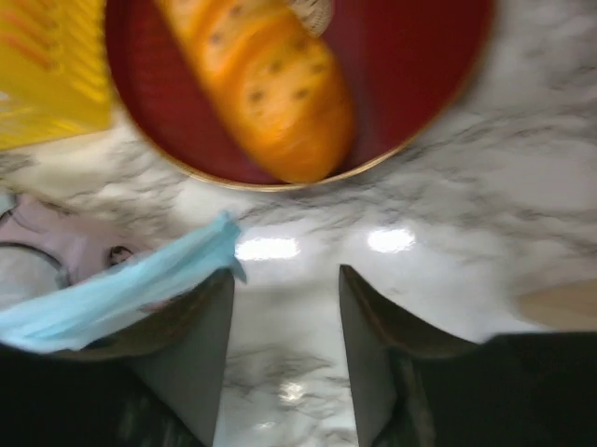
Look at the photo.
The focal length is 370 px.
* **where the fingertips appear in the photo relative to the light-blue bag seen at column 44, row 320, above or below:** above
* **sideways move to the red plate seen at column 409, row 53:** right: 87 millimeters
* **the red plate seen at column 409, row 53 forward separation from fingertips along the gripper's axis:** 187 millimeters
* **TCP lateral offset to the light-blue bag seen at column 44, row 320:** left: 93 millimeters
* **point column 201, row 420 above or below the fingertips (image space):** below
